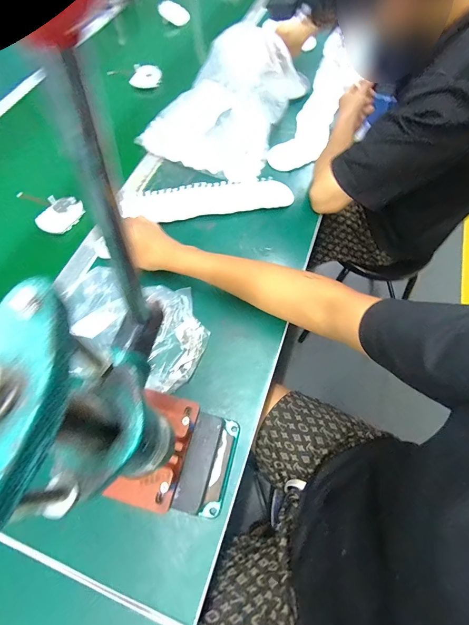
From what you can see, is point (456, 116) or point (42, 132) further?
point (42, 132)

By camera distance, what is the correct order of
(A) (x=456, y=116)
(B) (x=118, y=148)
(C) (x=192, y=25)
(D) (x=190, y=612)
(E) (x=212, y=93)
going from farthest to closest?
(C) (x=192, y=25) > (B) (x=118, y=148) > (E) (x=212, y=93) > (A) (x=456, y=116) > (D) (x=190, y=612)

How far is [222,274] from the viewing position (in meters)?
0.426

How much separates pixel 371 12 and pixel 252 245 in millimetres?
365

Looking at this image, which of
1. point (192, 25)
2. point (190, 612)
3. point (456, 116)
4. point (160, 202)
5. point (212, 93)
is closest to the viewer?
point (190, 612)

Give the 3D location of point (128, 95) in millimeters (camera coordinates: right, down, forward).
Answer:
(-259, -532, 751)

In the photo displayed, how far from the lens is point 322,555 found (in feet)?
1.157

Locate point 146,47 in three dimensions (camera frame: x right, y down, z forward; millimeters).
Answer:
(-316, -950, 1099)

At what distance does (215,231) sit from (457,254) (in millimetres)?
1205

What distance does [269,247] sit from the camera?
0.544m

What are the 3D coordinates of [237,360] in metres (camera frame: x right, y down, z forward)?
(0.004, 0.070, 0.453)

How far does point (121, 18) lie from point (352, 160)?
1.065m

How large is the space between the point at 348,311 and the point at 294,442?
1.009ft

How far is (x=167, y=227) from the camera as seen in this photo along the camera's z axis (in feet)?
1.783

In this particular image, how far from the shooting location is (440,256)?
1.259 metres

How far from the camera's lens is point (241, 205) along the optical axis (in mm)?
571

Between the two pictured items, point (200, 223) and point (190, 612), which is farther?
point (200, 223)

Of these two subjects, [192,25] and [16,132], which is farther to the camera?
[192,25]

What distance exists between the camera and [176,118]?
0.637 meters

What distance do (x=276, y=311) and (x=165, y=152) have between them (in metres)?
0.443

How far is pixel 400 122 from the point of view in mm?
444

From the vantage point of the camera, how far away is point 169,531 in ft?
1.179

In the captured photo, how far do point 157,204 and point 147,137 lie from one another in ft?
0.670
